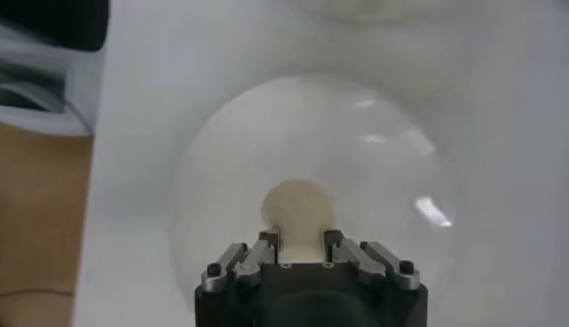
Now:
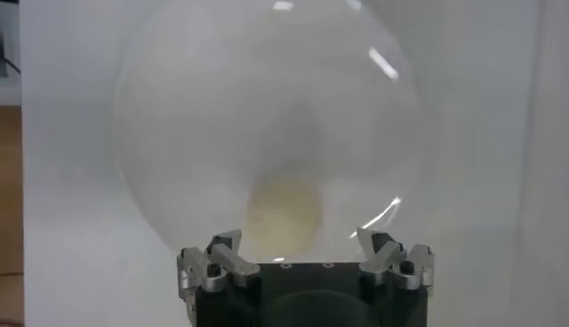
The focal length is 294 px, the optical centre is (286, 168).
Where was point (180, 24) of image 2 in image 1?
[233, 123]
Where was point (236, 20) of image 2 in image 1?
[283, 119]
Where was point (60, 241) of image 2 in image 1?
[106, 311]
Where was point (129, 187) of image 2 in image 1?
[173, 268]
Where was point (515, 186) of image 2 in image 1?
[547, 281]
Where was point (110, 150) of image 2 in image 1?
[159, 230]
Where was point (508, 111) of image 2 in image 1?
[542, 206]
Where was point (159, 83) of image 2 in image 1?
[209, 174]
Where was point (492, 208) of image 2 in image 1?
[522, 303]
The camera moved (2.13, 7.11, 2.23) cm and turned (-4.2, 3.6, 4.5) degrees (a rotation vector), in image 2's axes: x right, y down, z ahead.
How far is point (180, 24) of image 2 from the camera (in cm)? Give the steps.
In image 1: (233, 123)
Lens distortion: small
With the camera's turn undone = (233, 123) rotated by (4.2, -3.6, -4.5) degrees = (208, 105)
Disparity in y = 105 − 24 = 81 px
Pixels from centre = 105 − 168 = -63 px
Depth = (focal length × move down − pixels from centre × move ahead) ÷ disparity = (294 × 7.11 − (-63) × 2.23) ÷ 81 = (2090.34 − (-140.49)) ÷ 81 = 2230.83 ÷ 81 = 27.5 cm
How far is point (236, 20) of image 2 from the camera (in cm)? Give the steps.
In image 1: (283, 119)
Lens distortion: small
With the camera's turn undone = (283, 119) rotated by (4.2, -3.6, -4.5) degrees = (260, 97)
Disparity in y = 97 − 20 = 77 px
Pixels from centre = 97 − 168 = -71 px
Depth = (focal length × move down − pixels from centre × move ahead) ÷ disparity = (294 × 7.11 − (-71) × 2.23) ÷ 77 = (2090.34 − (-158.33)) ÷ 77 = 2248.67 ÷ 77 = 29.2 cm
